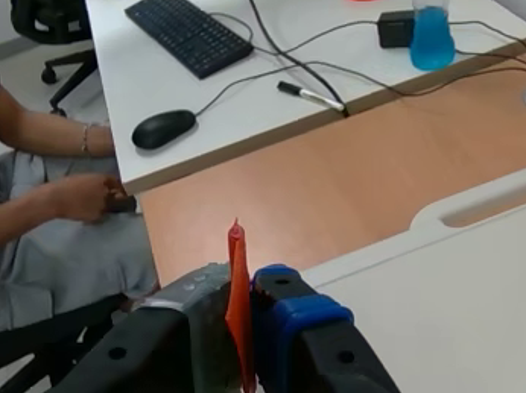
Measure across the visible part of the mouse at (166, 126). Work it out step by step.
Actual span ≈ 10.1 cm
Edge pixels: (133, 143), (192, 114)
Apparent span = √((192 − 133)² + (143 − 114)²) = 66 px
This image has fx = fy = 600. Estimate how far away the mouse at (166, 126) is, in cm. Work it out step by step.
Depth = focal length × actual span ÷ apparent span = 600 × 10.1 ÷ 66 = 91.8 cm
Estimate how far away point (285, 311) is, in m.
0.104
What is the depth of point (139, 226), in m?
1.088
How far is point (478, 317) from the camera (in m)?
0.358
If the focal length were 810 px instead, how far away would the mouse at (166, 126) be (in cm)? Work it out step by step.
Depth = focal length × actual span ÷ apparent span = 810 × 10.1 ÷ 66 = 124.0 cm
